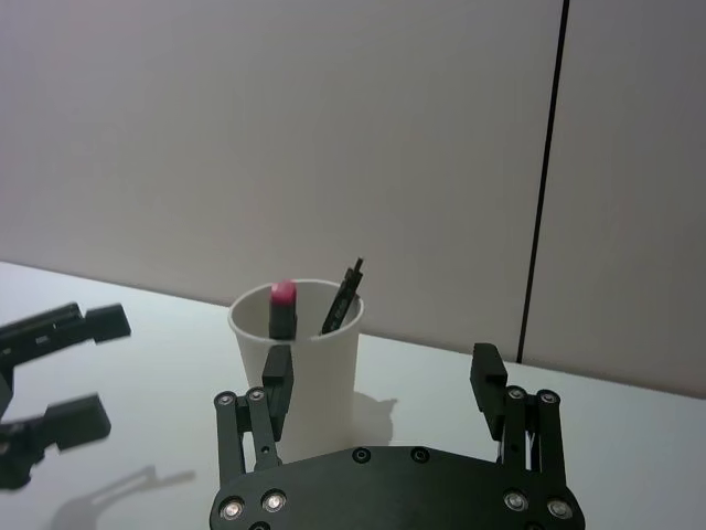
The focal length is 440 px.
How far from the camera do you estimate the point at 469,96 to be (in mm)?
351

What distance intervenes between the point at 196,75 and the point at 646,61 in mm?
394

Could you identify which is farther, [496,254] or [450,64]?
[496,254]

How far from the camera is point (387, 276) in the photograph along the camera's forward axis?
1.448 feet

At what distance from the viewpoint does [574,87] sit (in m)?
0.322

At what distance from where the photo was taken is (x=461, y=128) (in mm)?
362

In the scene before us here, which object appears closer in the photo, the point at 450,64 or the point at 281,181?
the point at 450,64

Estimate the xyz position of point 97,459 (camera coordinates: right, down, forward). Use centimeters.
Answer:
(-19.0, 14.4, 31.7)

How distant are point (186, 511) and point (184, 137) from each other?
1.202 feet

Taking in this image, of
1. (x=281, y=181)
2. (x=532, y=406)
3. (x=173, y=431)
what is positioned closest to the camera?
(x=532, y=406)

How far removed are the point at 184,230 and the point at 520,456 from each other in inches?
18.96

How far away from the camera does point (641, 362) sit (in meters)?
0.377

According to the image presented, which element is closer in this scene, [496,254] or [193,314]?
[496,254]

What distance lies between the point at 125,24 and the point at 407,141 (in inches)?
12.87

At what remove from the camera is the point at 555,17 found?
0.310 m

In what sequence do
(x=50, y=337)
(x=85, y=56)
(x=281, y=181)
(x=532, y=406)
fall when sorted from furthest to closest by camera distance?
(x=85, y=56) > (x=281, y=181) > (x=50, y=337) > (x=532, y=406)

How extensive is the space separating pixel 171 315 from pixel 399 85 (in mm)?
372

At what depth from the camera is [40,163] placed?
0.579m

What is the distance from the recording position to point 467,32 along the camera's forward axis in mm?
334

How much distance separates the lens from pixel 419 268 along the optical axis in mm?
425

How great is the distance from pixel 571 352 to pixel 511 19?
288 millimetres

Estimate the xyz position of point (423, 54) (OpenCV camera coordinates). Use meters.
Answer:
(0.056, -0.172, 0.352)

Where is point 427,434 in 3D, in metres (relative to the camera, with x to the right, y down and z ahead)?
(0.056, 0.131, 0.334)
